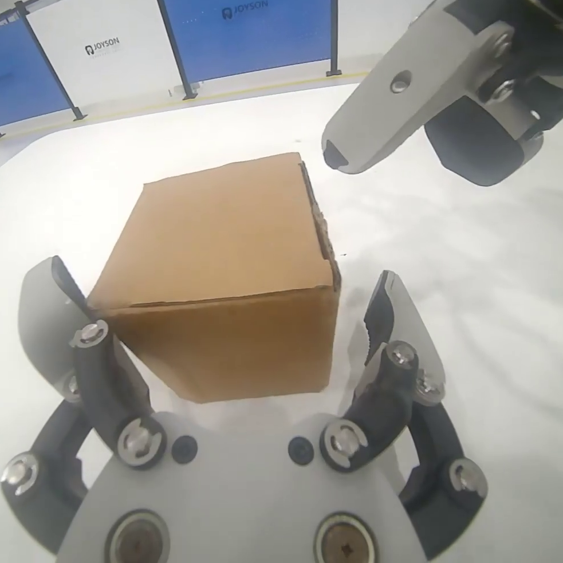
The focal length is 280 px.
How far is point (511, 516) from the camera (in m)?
0.088
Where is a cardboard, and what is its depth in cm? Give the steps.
Pixel: (218, 282)
Endpoints: (96, 310), (336, 266)
Span in pixels = sqrt((336 - 96)^2 + (310 - 266)^2) = 244 px
Physical span ≈ 7.6 cm
Depth = focal length * physical span / span in pixels = 280 * 7.6 / 244 = 8.7 cm
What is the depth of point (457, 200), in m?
0.206
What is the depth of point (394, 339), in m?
0.085
